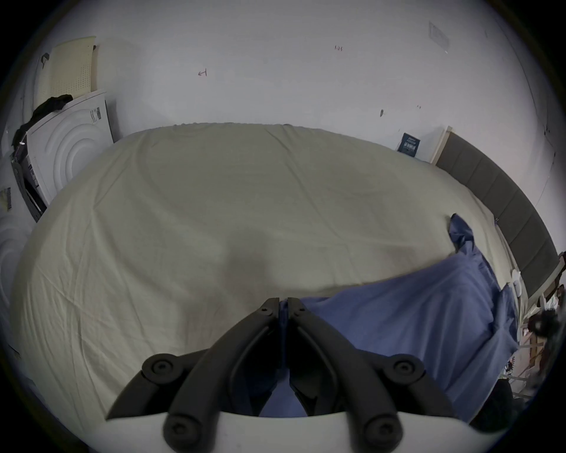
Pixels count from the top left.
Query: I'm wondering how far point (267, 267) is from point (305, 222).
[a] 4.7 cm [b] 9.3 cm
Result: b
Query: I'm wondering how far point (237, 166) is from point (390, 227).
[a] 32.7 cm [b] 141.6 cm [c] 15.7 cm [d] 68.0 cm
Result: a
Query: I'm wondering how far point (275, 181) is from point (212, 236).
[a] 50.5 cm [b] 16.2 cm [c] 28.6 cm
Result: b
